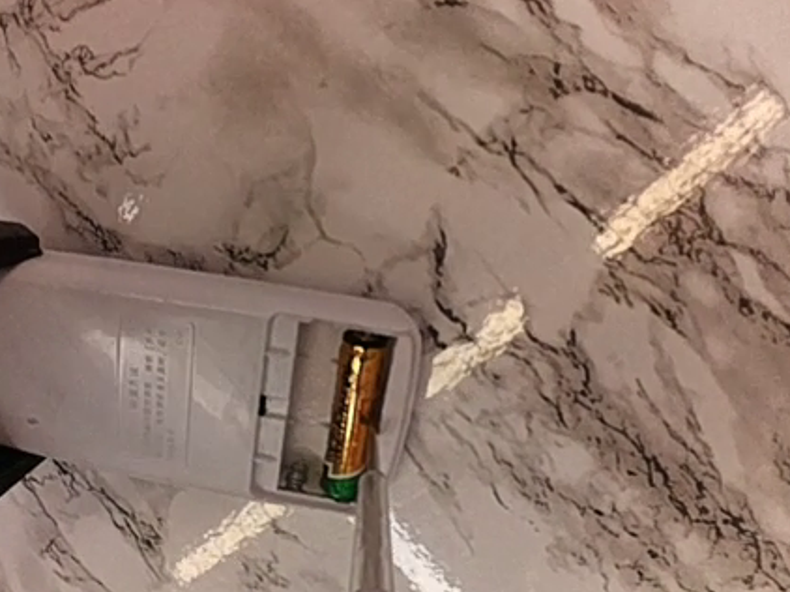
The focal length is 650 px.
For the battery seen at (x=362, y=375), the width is 11 mm.
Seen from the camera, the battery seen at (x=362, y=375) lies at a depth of 143 mm.
